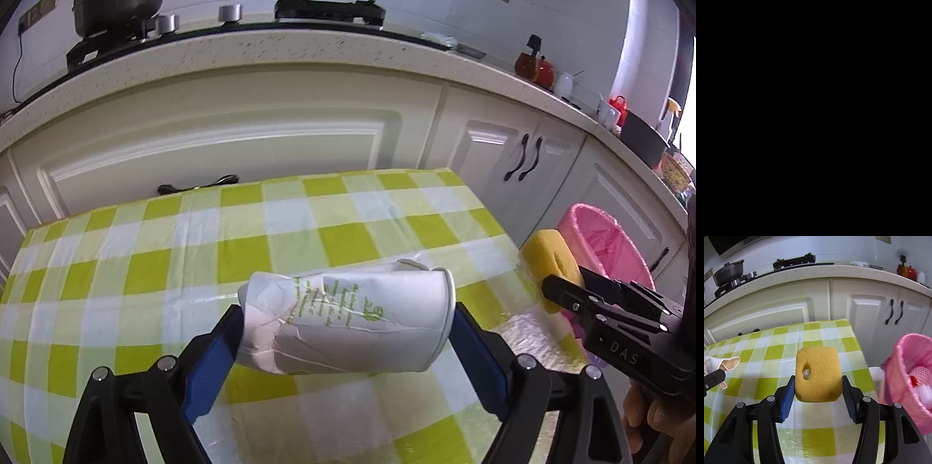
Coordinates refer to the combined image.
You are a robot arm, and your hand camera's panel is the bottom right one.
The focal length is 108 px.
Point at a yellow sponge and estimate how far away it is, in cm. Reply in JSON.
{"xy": [818, 374], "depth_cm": 11.5}
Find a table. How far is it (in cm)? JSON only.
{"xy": [775, 358], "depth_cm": 27.6}
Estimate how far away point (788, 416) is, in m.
0.17
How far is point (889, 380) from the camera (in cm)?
18.6
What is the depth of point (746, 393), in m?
0.20
